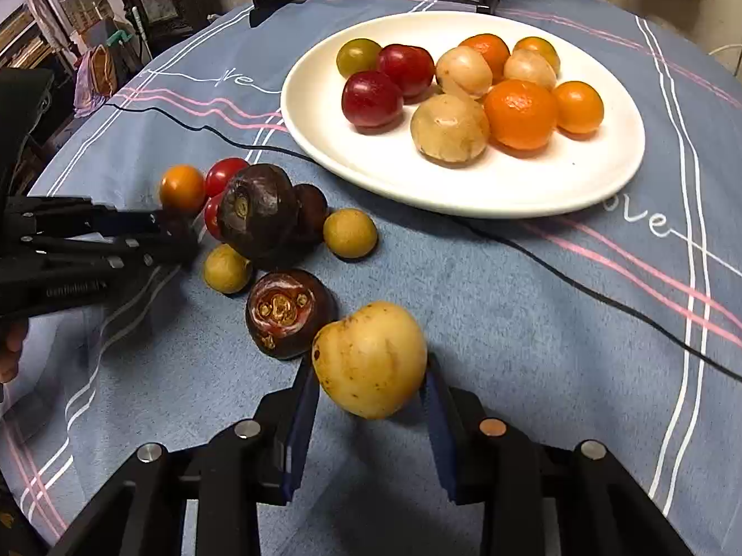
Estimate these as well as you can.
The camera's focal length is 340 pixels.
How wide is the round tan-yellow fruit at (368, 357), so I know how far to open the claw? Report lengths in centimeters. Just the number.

3.6

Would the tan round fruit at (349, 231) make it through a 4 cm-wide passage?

yes

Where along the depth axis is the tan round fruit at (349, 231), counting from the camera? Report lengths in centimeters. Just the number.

16.3

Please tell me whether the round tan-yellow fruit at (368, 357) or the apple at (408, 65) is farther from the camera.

apple

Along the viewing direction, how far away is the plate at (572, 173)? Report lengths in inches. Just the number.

6.8

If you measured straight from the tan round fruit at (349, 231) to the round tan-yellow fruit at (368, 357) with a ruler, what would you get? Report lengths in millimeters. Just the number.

80

